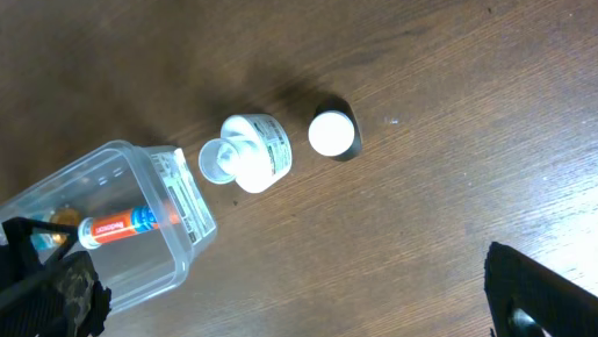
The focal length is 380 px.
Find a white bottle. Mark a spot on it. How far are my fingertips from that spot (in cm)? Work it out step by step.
Where the fingertips would meet: pixel (274, 273), depth ≈ 9.5 cm
White bottle: pixel (246, 158), depth ≈ 27.2 cm
Ahead = object depth − fingertip depth = 27.2 − 9.5 = 17.7 cm
Right of the fingertips ≈ -2.0 cm
Down from the fingertips ≈ -1.7 cm
Distance = √(ahead² + right² + down²) = √(17.7² + (-2.0)² + (-1.7)²) = 17.9 cm
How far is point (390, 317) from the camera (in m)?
0.361
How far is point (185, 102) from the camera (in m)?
0.400
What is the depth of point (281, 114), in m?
0.374
